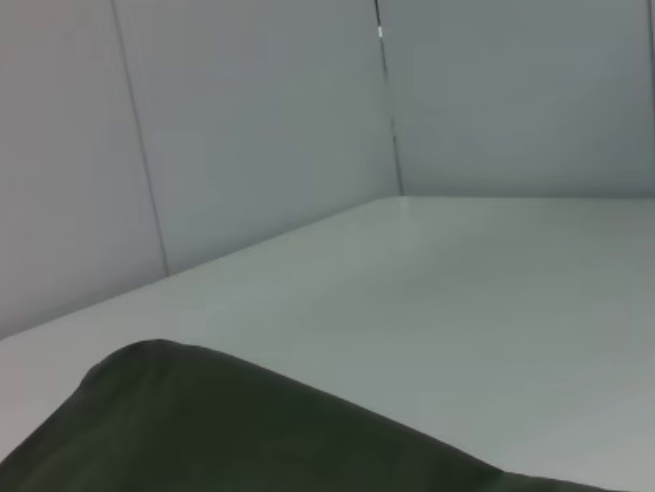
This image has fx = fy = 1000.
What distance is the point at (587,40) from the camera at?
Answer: 1094 mm
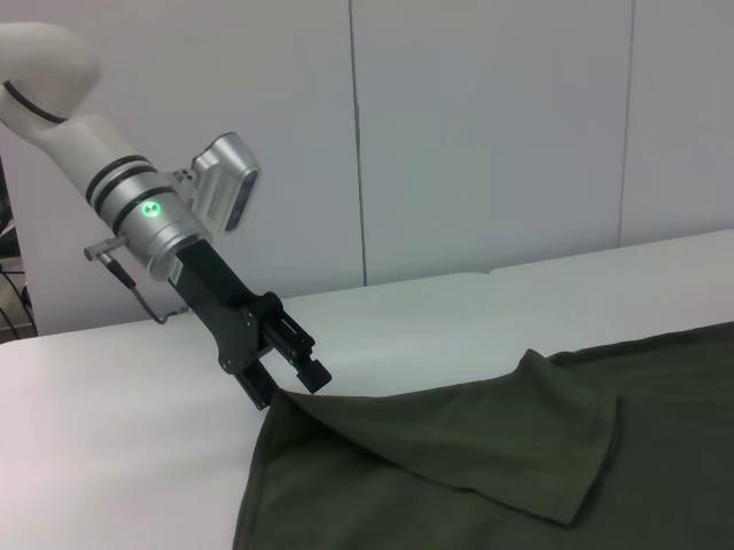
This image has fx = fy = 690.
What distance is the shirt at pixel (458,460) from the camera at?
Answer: 486 mm
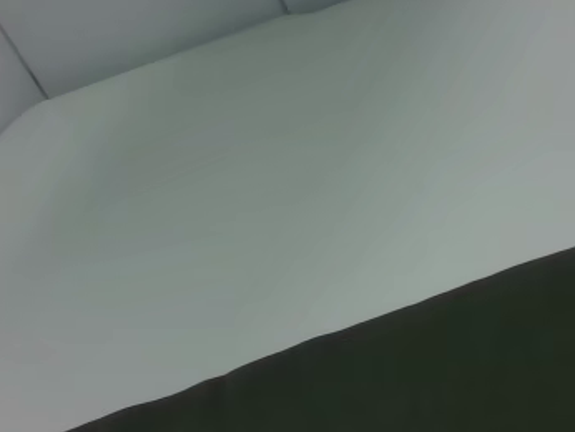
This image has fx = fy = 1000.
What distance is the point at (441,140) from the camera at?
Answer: 655 mm
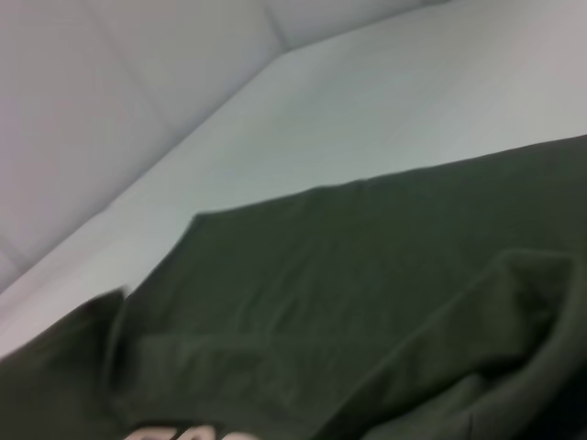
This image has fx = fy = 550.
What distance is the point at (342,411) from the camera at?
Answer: 343 mm
